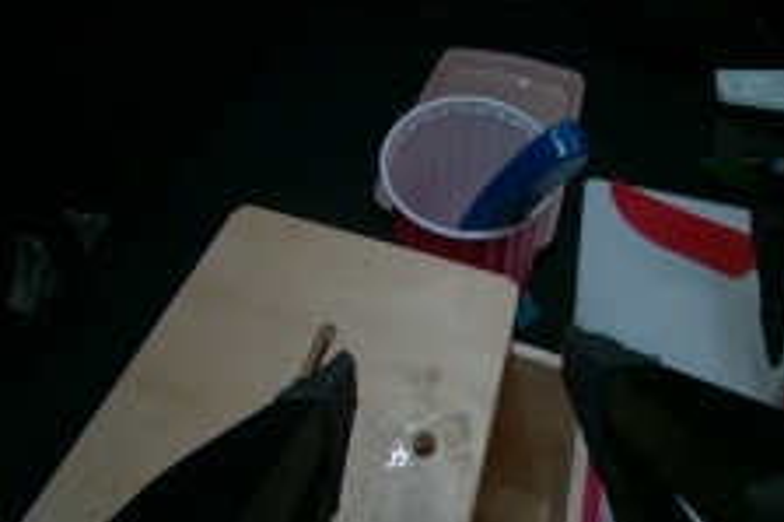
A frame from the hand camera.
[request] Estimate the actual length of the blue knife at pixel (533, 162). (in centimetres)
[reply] 5.7cm
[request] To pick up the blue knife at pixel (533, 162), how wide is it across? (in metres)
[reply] 0.019m
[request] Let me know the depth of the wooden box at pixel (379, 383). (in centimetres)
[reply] 19.2cm
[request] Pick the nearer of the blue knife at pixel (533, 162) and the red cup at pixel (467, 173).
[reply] the blue knife
